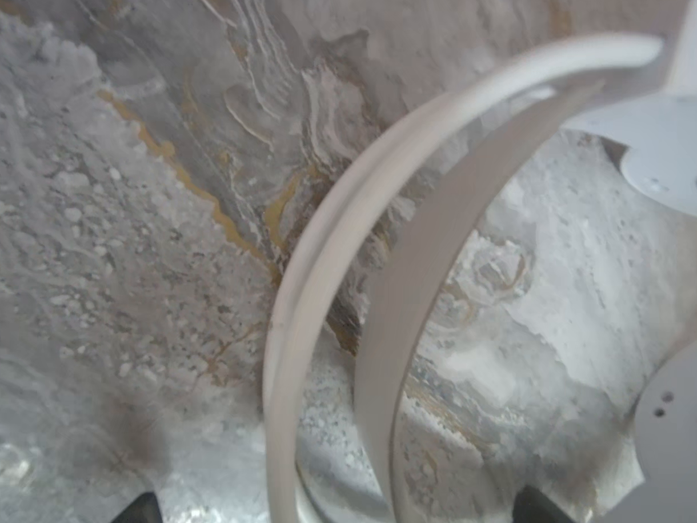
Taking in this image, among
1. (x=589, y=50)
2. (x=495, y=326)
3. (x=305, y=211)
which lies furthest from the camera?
(x=495, y=326)

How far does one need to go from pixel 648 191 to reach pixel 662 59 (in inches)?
3.37

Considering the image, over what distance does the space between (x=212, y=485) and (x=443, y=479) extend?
0.273 ft

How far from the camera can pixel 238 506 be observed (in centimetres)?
11.1

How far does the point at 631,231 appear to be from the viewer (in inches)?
6.54

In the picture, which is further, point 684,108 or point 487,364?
point 487,364

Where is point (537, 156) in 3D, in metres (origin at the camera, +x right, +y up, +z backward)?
(0.068, 0.035, -0.144)

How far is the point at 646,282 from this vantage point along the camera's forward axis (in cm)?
17.3

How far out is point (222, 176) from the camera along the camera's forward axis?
0.104 metres

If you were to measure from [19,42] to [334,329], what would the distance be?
100 mm

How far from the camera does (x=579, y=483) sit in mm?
168

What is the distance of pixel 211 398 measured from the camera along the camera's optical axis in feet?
0.349

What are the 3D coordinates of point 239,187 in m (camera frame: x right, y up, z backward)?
(-0.030, 0.019, -0.106)

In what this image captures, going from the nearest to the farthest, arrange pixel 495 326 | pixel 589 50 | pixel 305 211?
pixel 589 50
pixel 305 211
pixel 495 326

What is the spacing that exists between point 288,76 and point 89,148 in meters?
0.053

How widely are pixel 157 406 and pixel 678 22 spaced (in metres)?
0.154

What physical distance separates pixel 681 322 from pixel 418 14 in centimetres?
17.7

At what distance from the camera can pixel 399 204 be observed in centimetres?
12.5

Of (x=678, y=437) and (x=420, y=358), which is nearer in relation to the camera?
(x=420, y=358)

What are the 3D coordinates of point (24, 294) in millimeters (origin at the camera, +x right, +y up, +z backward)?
(-77, -8, -89)

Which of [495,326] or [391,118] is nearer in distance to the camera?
[391,118]

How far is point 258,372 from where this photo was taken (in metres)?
0.111

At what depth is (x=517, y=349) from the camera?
0.486 ft
